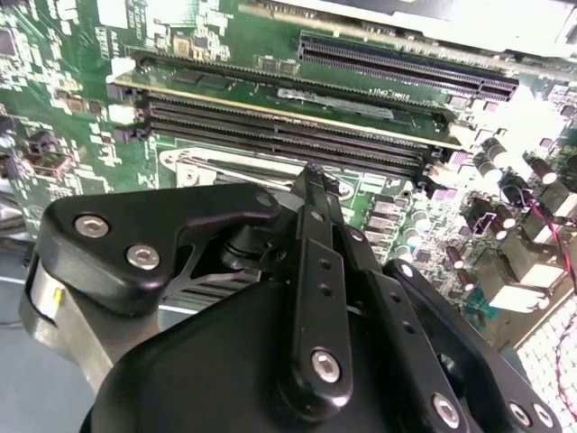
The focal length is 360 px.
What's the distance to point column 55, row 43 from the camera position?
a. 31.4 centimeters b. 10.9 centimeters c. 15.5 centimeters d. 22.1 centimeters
c
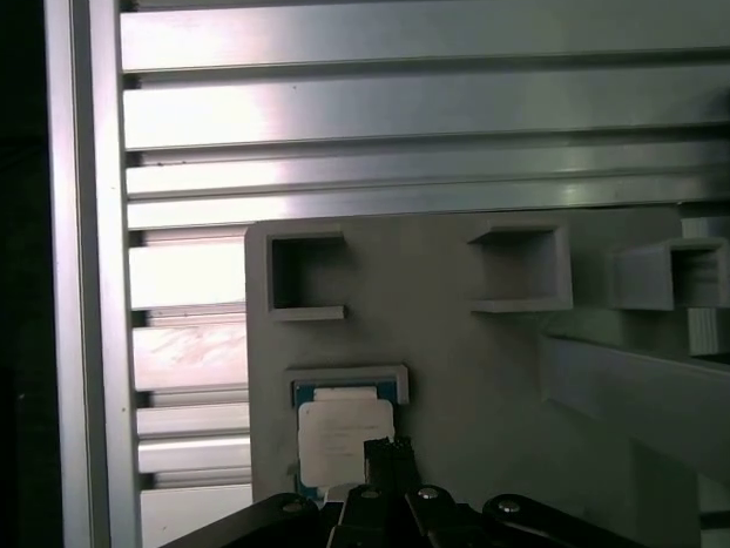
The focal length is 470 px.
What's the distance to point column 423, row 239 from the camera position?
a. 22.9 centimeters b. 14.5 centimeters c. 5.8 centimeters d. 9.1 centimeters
a
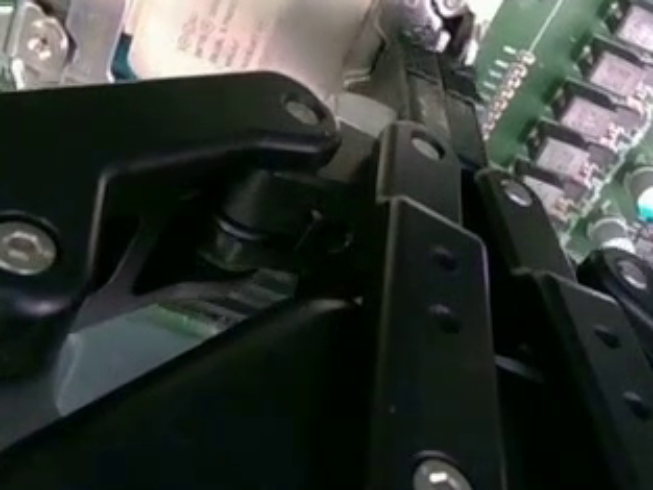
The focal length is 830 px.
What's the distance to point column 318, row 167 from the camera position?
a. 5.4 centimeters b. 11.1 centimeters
b
